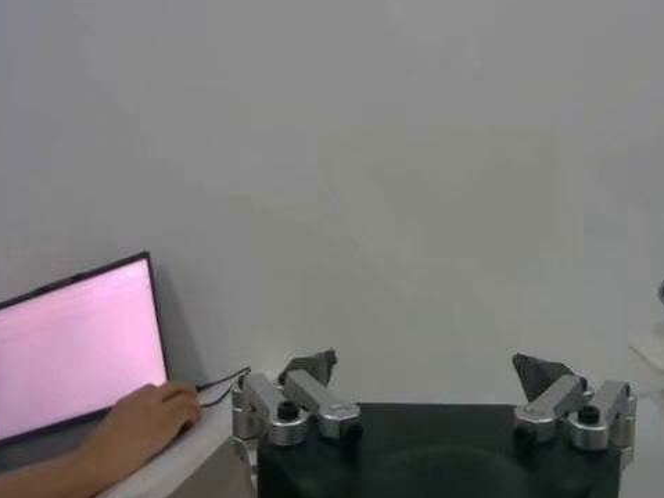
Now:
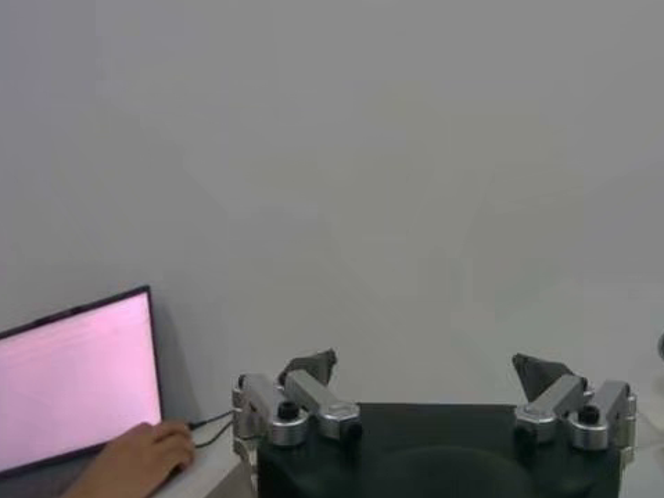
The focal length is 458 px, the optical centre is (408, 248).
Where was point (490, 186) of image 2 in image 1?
[488, 143]
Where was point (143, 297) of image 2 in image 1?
[143, 263]
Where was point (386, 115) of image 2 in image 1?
[381, 72]
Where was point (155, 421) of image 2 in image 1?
[161, 381]
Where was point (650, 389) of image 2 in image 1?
[651, 333]
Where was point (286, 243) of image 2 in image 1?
[284, 205]
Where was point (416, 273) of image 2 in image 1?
[415, 233]
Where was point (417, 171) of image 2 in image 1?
[415, 128]
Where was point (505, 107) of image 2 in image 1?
[503, 61]
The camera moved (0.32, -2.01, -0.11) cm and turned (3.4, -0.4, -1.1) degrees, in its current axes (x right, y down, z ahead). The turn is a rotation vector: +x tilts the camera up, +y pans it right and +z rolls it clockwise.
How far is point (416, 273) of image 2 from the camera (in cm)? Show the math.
Match in image 1: (415, 233)
Lens distortion: small
Corrected for the turn = (415, 233) rotated by (-3.4, 0.4, 1.1) degrees = (418, 260)
Disparity in y = 260 − 273 = -13 px
Pixels from centre = 260 − 248 = 12 px
Depth = (focal length × move down − pixels from centre × move ahead) / disparity = (458 × (-2.01) − 12 × (-0.11)) / (-13) = (-920.58 − (-1.32)) / (-13) = -919.26 / (-13) = 70.7 cm
